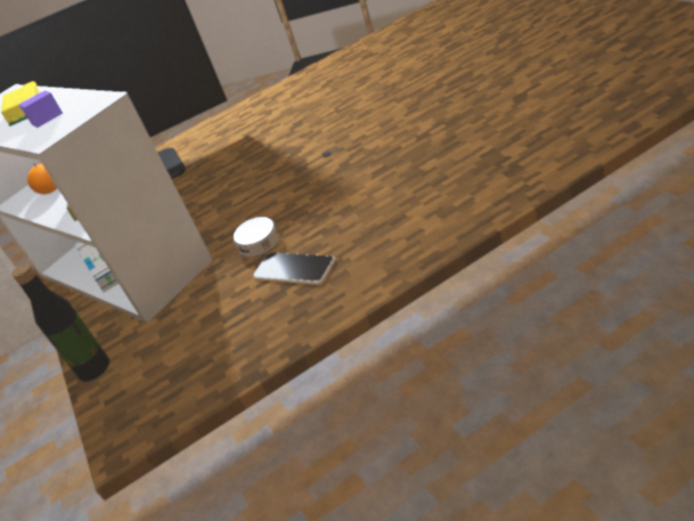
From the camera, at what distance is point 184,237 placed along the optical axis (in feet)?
4.008

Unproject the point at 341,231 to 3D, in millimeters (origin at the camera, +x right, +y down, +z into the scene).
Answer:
(-11, -53, 1243)

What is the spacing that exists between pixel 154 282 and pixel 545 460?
1185 millimetres

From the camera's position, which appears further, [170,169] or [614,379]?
[614,379]

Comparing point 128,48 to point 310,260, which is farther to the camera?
point 128,48

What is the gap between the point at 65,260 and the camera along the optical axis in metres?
1.418

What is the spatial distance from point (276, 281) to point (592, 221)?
165.7cm

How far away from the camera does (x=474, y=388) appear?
2.057 m

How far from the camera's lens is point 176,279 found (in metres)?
1.227

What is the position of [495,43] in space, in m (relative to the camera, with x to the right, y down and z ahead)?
(0.370, -0.542, 1.670)

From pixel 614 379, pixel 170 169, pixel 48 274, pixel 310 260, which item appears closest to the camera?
pixel 310 260

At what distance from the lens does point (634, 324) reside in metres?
2.080

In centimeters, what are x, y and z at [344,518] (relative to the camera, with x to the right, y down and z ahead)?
(-0.8, 70.1, 184.6)

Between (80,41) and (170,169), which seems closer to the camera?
(80,41)

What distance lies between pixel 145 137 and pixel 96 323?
0.375 m

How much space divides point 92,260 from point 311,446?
1015 mm

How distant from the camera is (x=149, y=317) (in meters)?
1.197

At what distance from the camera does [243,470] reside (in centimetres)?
205.4

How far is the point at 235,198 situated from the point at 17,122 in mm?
478

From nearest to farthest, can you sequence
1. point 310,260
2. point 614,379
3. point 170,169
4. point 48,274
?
1. point 310,260
2. point 48,274
3. point 170,169
4. point 614,379

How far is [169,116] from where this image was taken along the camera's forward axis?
1601mm

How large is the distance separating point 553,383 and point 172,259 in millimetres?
1263

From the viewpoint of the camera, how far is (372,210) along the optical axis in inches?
49.97
